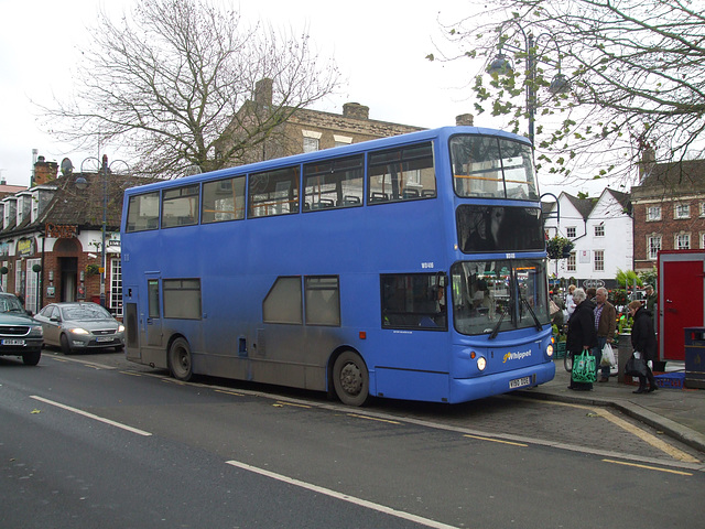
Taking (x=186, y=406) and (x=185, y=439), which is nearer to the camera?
(x=185, y=439)

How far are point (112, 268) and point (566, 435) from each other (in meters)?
32.7

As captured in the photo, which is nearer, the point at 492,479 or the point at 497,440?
the point at 492,479

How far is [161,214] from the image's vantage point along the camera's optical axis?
47.2 ft

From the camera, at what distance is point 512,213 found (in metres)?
10.0

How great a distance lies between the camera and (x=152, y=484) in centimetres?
622

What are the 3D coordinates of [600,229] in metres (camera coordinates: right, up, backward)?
(22.28, 3.11, -57.09)

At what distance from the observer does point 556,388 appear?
11914mm

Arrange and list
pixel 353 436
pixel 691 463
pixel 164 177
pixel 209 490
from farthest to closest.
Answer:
pixel 164 177
pixel 353 436
pixel 691 463
pixel 209 490

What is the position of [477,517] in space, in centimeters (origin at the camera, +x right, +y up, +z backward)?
(102, -207, -521)

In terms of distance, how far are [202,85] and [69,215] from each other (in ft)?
59.4

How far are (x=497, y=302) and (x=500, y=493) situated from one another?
4240 mm

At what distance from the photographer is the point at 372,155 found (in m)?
10.2

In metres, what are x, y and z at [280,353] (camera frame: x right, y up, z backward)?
(-1.34, -1.64, -11.78)

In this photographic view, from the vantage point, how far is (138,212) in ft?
49.4

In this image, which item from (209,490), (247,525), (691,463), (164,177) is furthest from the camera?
(164,177)

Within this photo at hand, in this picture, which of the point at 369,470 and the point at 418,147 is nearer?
the point at 369,470

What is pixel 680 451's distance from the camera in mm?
7652

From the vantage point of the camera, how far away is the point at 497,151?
995cm

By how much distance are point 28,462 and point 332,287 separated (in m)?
5.34

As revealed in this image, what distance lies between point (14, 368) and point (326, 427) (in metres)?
10.8

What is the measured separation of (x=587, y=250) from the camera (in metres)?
57.5

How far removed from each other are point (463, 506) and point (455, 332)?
392cm
